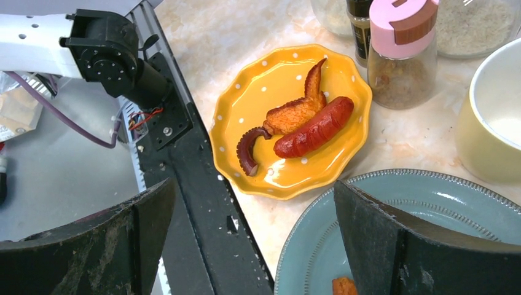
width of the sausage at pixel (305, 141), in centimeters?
2.8

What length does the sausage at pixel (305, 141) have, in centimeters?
9.1

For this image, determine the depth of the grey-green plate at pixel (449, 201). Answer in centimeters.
21.6

